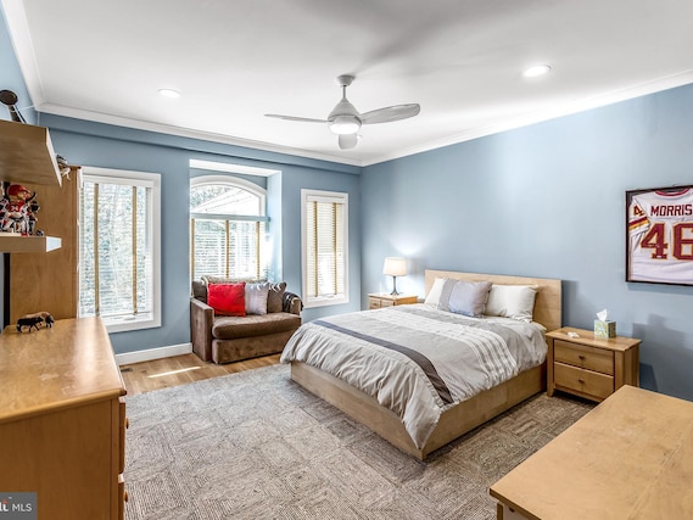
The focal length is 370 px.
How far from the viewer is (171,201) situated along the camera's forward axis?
4.41 meters

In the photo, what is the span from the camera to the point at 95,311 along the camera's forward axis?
4022mm

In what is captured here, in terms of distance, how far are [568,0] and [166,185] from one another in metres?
4.13

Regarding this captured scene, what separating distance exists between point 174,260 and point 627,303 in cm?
475

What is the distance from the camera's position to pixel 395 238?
18.2ft

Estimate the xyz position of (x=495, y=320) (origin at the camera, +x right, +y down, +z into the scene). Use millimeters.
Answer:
(1439, 591, 3585)

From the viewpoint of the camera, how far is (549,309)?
3.76m

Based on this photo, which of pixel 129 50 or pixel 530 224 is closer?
pixel 129 50

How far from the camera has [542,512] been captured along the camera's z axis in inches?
36.8

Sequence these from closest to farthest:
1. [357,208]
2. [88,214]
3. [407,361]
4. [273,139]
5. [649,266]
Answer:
[407,361] < [649,266] < [88,214] < [273,139] < [357,208]

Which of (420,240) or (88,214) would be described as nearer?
(88,214)

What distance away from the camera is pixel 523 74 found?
117 inches

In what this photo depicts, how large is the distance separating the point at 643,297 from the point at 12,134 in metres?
4.26

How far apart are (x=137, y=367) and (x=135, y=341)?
1.00 feet

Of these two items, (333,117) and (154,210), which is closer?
(333,117)

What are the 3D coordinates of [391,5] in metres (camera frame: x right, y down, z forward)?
(0.26, -1.45, 2.10)

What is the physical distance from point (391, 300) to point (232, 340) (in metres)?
2.11

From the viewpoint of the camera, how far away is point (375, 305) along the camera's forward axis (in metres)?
5.20

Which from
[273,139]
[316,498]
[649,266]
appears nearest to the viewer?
[316,498]

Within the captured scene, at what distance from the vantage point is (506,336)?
312 centimetres

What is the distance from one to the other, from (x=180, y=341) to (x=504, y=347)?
12.0 feet

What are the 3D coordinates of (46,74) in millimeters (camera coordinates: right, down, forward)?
(-2399, -1481, 2920)

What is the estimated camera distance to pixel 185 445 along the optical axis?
254cm
